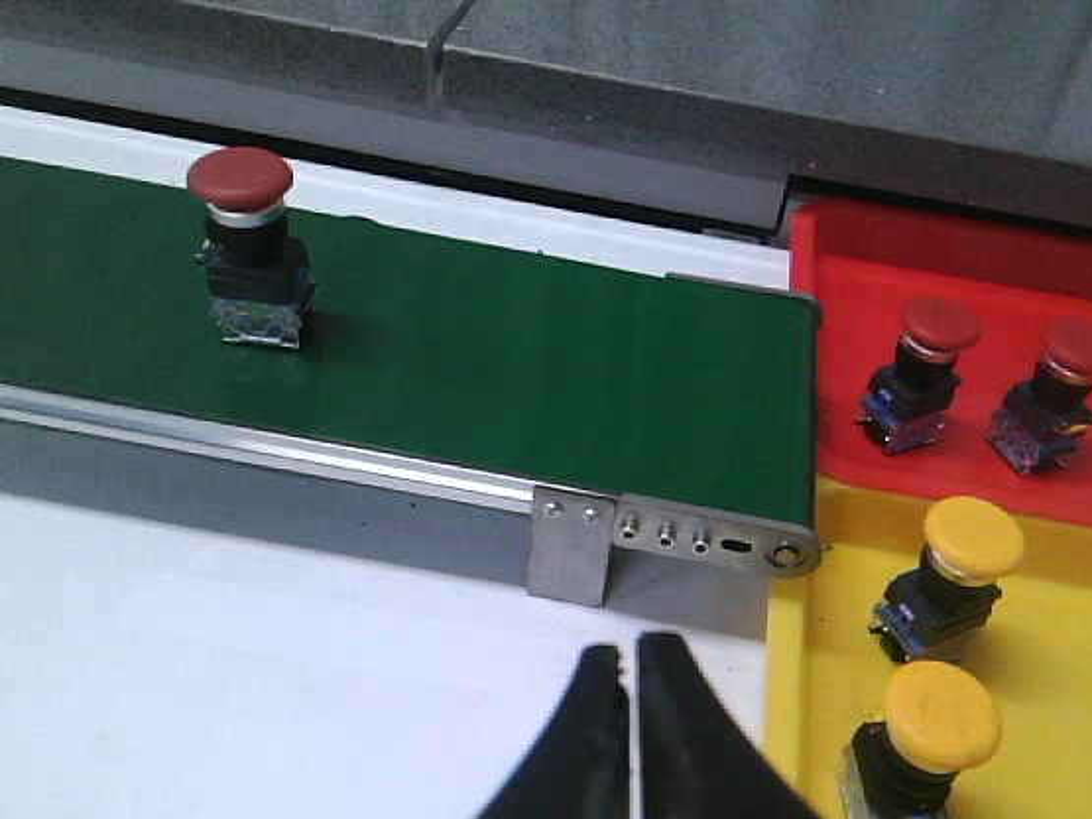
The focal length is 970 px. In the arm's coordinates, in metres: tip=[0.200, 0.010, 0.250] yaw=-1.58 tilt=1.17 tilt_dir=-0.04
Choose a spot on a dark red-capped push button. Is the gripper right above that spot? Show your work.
Dark red-capped push button: at (242, 243)
Spot straight below the gripper: below the picture
Offset right in the picture ≈ -0.142 m
Offset up in the picture ≈ 0.263 m
Picture right, in the arm's axes = (cos(yaw), sin(yaw)) = (cos(-1.58), sin(-1.58)) = (-0.009, -1.000)
Picture up, in the arm's axes = (-sin(yaw), cos(yaw)) = (1.000, -0.009)
Move = offset right · picture right + offset up · picture up = -0.142 · (-0.009, -1.000) + 0.263 · (1.000, -0.009) = (0.264, 0.140) m
Target = tip + move = (0.200, 0.010) + (0.264, 0.140) = (0.464, 0.150) m
Distance to move = √(0.264² + 0.140²) = 0.299 m
Lined up (within 0.02 m)? 0.299 ≥ 0.02, so no
